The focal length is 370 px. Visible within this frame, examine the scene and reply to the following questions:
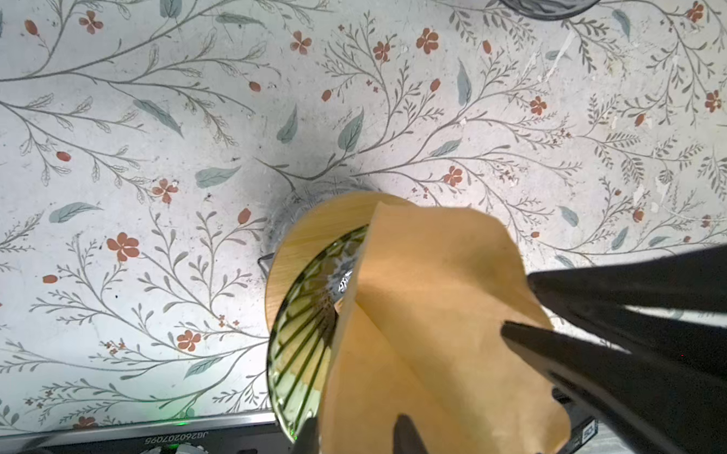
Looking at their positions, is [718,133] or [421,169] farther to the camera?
[718,133]

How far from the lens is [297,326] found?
13.7cm

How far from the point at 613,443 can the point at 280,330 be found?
42.8cm

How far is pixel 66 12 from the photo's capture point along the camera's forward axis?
220 millimetres

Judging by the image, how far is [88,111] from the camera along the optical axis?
0.23 m

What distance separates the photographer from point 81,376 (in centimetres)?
25.8

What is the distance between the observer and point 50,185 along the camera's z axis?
0.766 feet

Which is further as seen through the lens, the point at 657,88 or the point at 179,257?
the point at 657,88

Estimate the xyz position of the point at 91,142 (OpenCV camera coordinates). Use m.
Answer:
(-0.178, -0.051, 0.235)

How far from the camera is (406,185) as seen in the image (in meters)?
0.29

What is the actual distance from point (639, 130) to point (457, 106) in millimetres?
175

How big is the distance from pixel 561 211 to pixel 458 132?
0.388 ft

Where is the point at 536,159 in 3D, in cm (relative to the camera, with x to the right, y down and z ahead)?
(14.5, -5.3, 31.1)

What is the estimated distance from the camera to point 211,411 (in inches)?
11.19

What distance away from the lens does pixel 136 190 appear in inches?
9.67

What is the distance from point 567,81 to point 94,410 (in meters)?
0.44

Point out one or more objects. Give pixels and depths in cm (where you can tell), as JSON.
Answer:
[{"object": "coffee filter", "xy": [432, 333]}, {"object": "dripper", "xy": [302, 333], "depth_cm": 14.3}]

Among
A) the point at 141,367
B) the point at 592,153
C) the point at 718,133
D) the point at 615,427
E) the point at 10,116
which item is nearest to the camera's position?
the point at 615,427
